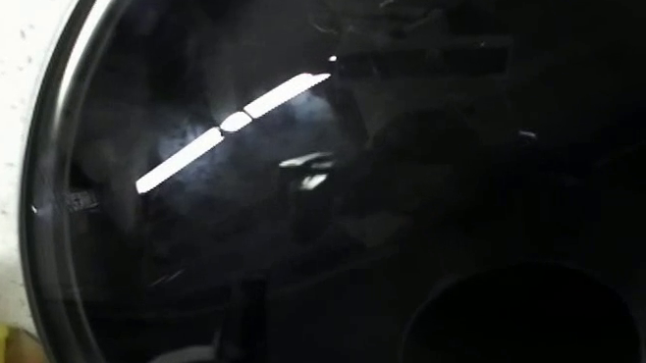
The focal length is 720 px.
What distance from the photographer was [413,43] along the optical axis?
0.247 metres

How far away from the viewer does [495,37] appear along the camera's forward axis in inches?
9.69

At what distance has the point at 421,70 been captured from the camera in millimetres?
248

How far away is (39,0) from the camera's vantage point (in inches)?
10.26

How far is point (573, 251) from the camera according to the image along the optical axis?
0.855 feet

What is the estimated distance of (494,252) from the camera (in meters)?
0.260
